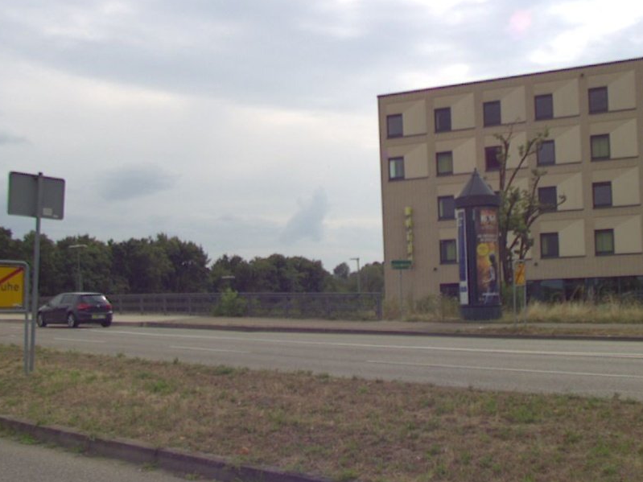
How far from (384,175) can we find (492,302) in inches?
996

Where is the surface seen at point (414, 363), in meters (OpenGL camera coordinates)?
(1.63, -2.09, -14.02)

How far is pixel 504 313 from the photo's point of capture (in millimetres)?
30658

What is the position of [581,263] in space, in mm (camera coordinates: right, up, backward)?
(15468, -1350, -48267)

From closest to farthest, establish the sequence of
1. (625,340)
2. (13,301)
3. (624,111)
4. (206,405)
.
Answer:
(206,405) < (13,301) < (625,340) < (624,111)

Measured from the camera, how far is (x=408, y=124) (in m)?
52.9

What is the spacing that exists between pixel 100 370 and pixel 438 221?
138ft

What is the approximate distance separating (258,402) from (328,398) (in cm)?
75

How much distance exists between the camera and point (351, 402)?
8152mm

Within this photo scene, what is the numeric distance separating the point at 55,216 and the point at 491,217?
20.0 meters

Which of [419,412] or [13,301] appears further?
[13,301]

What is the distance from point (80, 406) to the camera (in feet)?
29.7

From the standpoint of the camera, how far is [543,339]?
21.8m

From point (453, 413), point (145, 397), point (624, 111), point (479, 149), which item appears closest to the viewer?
point (453, 413)

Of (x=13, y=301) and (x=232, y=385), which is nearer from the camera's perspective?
(x=232, y=385)

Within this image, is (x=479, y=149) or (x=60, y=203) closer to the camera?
(x=60, y=203)

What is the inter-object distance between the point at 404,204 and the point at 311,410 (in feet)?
148

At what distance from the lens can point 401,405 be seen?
25.6ft

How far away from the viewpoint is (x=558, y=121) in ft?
162

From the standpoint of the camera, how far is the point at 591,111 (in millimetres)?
49256

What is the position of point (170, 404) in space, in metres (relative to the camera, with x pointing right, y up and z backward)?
(-1.66, -1.75, -8.70)

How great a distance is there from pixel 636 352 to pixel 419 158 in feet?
119

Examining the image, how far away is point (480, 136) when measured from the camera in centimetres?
5097
